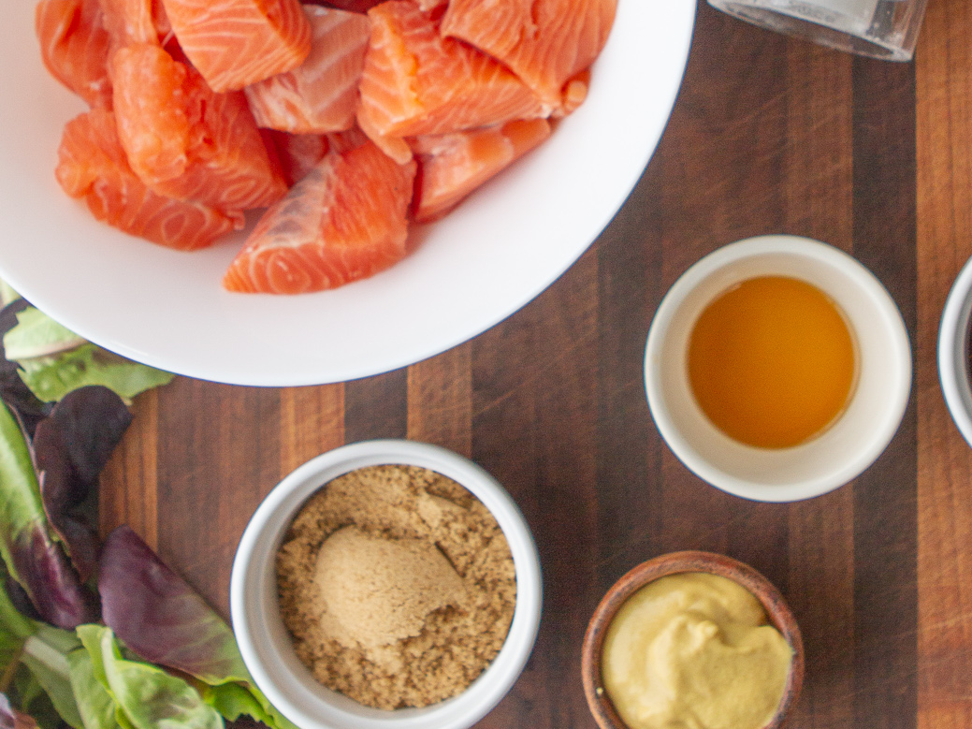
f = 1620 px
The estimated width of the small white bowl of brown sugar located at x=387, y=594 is 3.4 inches.
